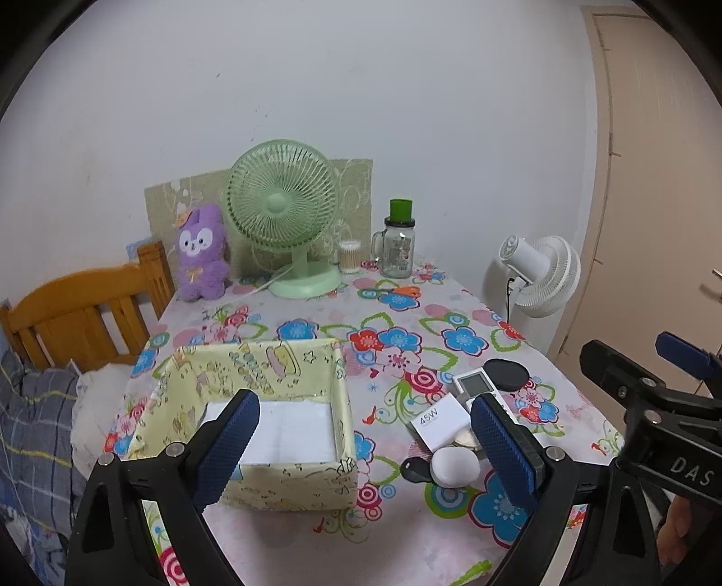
I want to know how far pixel [505, 285] is from the camera. Use m. Approx. 0.995 m.
What's farther from the viewpoint: pixel [449, 435] or the yellow fabric box @ [271, 419]? The yellow fabric box @ [271, 419].
Between the yellow fabric box @ [271, 419] and pixel [406, 388], what's the distance in m? Approx. 0.181 m.
Distance, pixel [449, 435] to pixel [212, 348] in m? Approx. 0.276 m.
